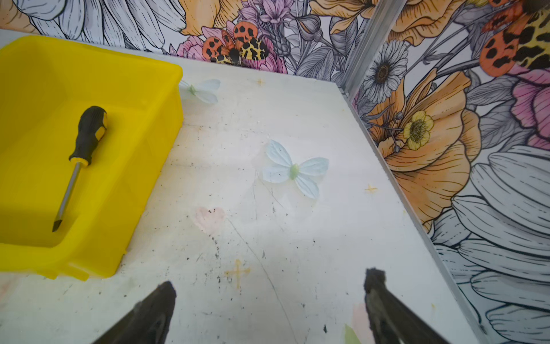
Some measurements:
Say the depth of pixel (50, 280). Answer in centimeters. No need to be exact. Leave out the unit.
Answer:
16
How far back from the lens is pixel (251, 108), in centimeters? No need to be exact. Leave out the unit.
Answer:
36
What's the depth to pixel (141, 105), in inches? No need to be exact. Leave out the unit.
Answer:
11
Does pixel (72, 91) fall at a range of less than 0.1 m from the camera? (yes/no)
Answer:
no
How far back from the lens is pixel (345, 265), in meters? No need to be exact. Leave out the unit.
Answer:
0.22
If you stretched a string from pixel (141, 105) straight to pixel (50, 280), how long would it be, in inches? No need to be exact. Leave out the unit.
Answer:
9
